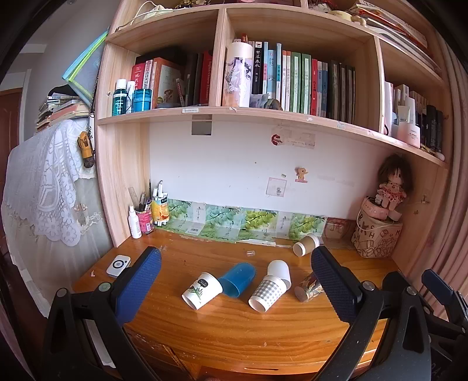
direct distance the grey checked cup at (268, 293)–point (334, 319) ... 20.4 cm.
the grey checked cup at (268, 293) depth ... 37.5 cm.
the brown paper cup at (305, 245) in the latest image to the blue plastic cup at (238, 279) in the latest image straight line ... 29.1 cm.
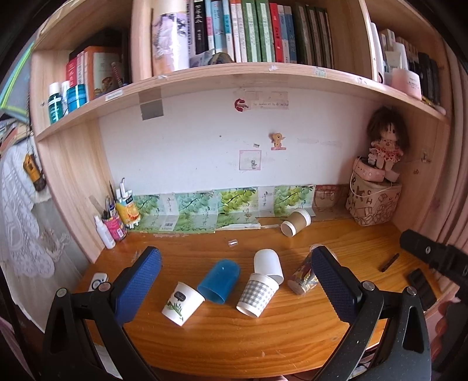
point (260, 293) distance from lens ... 32.1 cm.
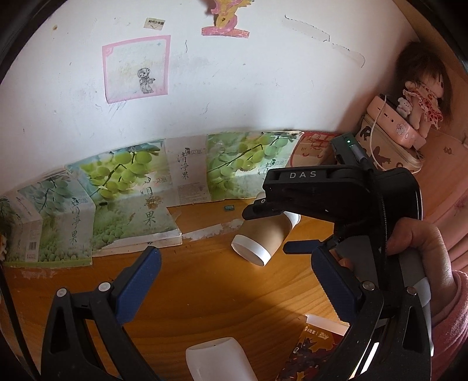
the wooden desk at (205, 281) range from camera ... 21.2 cm.
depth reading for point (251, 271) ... 22.9 cm.
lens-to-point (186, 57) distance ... 13.7 cm.
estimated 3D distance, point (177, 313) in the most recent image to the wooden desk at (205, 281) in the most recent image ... 5.7 cm.
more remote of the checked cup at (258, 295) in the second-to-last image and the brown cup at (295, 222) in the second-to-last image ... The brown cup.
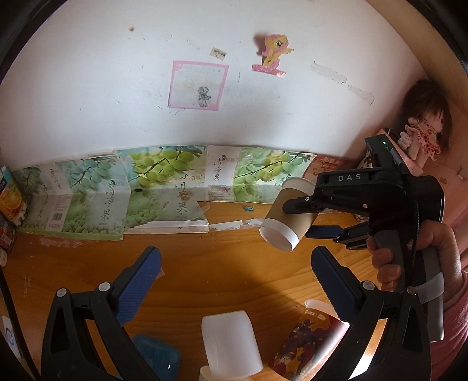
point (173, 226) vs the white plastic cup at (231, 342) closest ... The white plastic cup at (231, 342).
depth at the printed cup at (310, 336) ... 15.6 cm.
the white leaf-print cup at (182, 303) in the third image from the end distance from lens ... 30.7 cm.
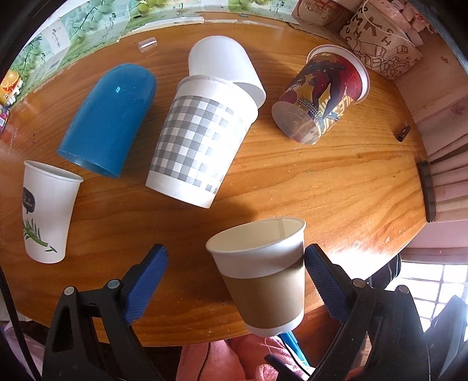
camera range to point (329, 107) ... 13.0 cm.
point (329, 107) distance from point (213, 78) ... 10.3 cm.
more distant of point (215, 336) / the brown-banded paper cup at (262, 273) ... Point (215, 336).
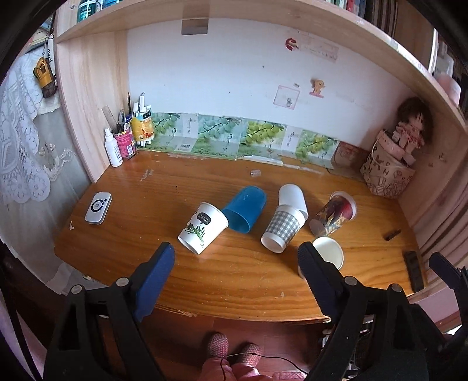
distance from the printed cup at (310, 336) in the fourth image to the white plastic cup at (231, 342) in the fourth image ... 9.7 cm.
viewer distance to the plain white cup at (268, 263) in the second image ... 39.0 cm.
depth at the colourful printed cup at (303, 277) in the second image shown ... 34.2 cm.
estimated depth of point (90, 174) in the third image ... 20.1 cm.
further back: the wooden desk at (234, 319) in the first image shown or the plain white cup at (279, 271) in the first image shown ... The plain white cup.
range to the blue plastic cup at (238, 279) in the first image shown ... 42.1 cm.
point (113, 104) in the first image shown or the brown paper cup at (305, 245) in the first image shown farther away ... The brown paper cup at (305, 245) in the first image shown.
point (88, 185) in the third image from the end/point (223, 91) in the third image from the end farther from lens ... Point (88, 185) in the third image from the end.
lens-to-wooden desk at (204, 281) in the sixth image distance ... 30.2 cm.
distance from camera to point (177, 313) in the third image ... 18.1 cm.
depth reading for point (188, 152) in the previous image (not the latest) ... 10.4 cm.
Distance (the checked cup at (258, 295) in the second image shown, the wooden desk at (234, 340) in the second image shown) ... 11.3 cm.
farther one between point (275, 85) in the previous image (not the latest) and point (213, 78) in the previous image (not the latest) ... Point (275, 85) in the previous image (not the latest).
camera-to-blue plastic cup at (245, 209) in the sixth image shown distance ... 35.8 cm.
